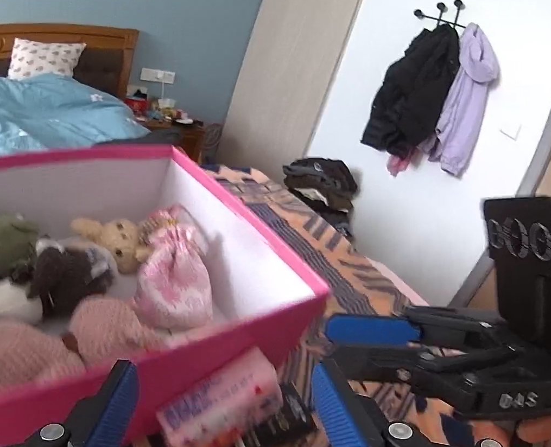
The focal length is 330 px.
Determine whether the pink box at (7, 408) or the pink drawstring pouch at (176, 278) is closer to the camera.
Options: the pink drawstring pouch | the pink box
Answer:
the pink box
Determine whether the black packet at (279, 424) or the pink-white tissue pack at (219, 402) is closer to the camera.
Options: the black packet | the pink-white tissue pack
Answer:
the pink-white tissue pack
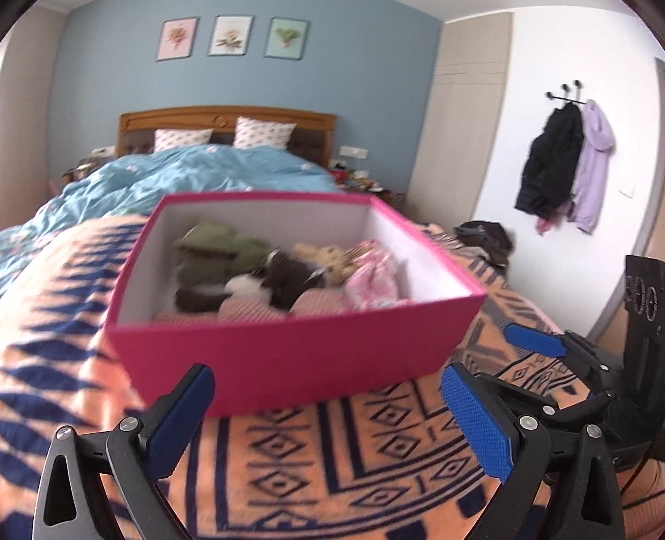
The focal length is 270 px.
Determine whether the dark grey-and-white plush at (279, 276) or the bed at (171, 178) is closer to the camera.
Options: the bed | the dark grey-and-white plush
Answer:
the dark grey-and-white plush
Determine whether the patterned blanket at (327, 476) or the green plush toy at (216, 245) is closer to the camera.
Options: the patterned blanket | the green plush toy
Answer:
the patterned blanket
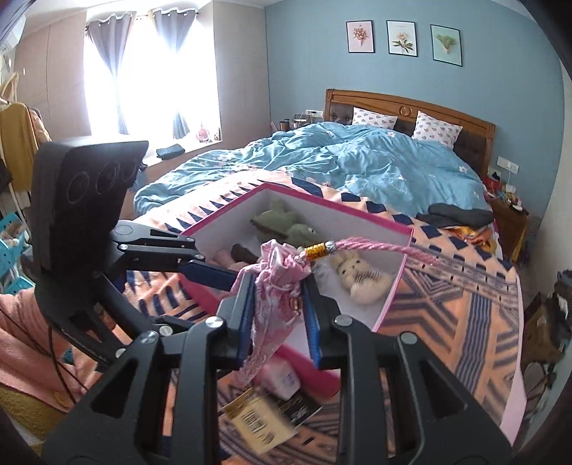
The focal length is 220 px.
Determine whether pixel (331, 312) or pixel (343, 103) is closer to the camera.
Options: pixel (331, 312) | pixel (343, 103)
Answer:
pixel (331, 312)
Determine whether pixel (248, 82) or pixel (216, 336) is closer to the camera.
Options: pixel (248, 82) | pixel (216, 336)
Answer:
pixel (216, 336)
